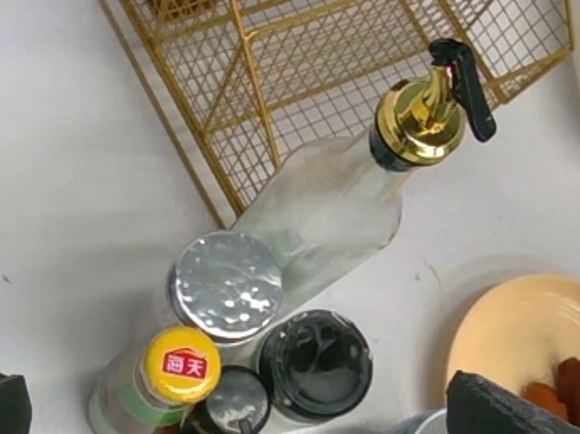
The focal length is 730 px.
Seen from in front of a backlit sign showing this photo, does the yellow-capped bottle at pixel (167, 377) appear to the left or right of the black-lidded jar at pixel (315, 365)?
left
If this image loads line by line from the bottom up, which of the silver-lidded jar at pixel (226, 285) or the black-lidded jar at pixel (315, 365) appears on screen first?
the black-lidded jar
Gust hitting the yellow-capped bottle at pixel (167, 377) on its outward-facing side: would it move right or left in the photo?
right
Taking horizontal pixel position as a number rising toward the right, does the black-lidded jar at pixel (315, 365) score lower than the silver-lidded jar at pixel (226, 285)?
no
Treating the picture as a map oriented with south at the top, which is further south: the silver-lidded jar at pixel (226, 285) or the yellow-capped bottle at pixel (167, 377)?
the silver-lidded jar
